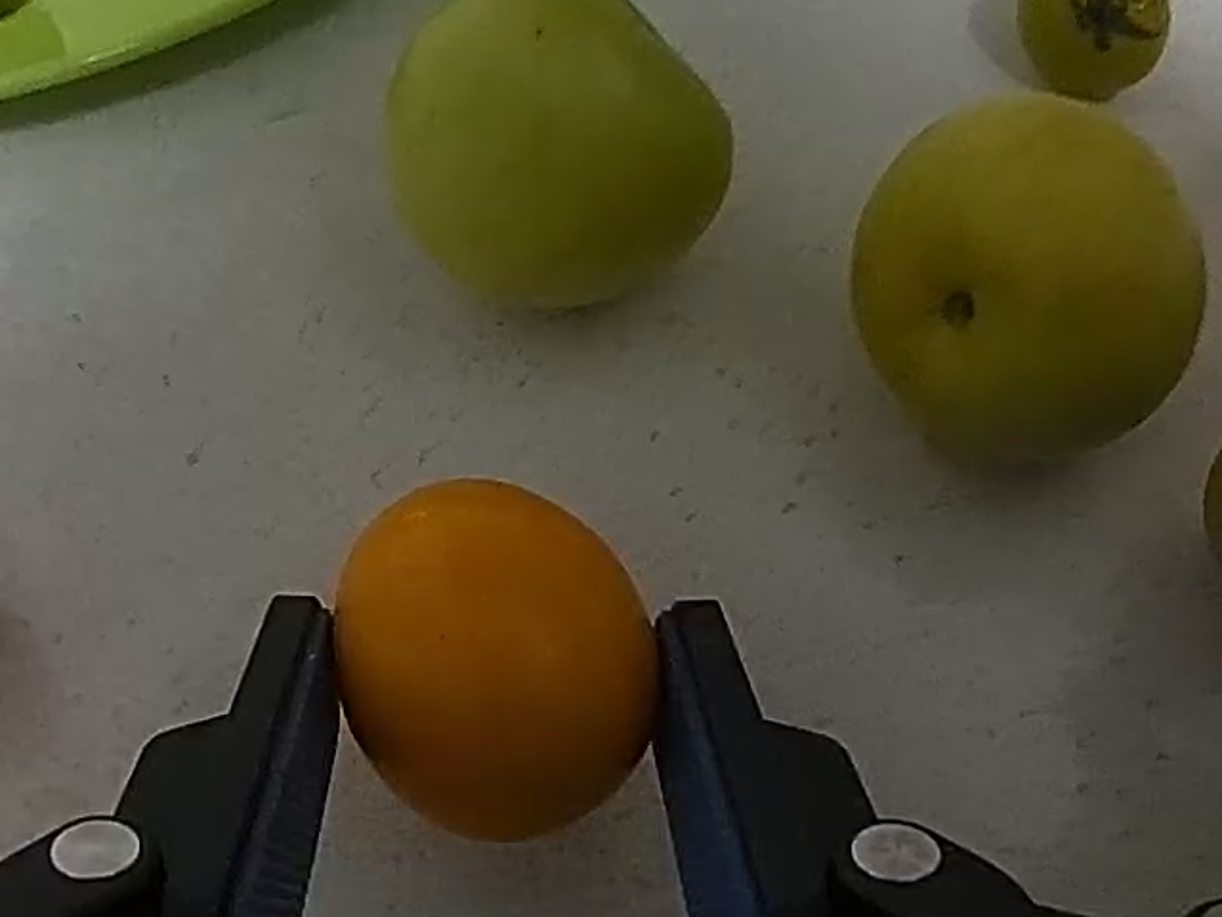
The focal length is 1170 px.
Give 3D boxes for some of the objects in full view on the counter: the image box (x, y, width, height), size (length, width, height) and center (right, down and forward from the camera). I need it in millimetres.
- green apple: [850, 94, 355, 368], [40, 39, 44], [55, -16, 151] mm

